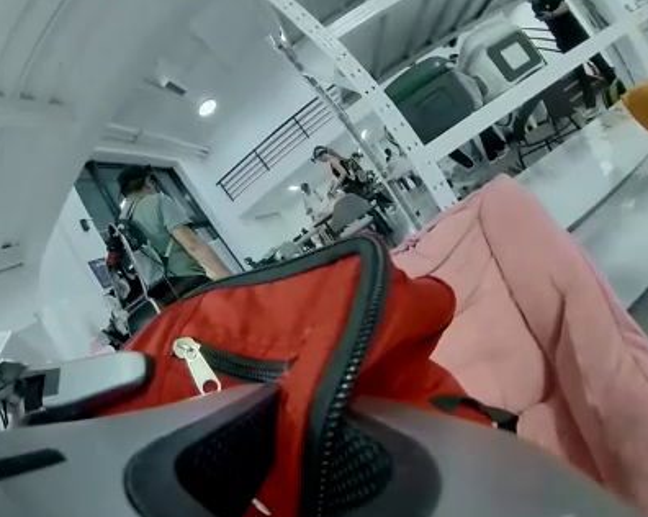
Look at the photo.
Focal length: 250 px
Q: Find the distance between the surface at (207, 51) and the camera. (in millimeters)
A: 3743
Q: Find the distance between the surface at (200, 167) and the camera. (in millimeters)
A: 5988
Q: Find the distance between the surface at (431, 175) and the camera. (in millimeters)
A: 596
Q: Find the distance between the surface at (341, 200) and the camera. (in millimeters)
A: 2412
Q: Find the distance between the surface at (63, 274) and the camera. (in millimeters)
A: 1966
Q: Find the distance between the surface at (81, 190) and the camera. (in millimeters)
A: 3048
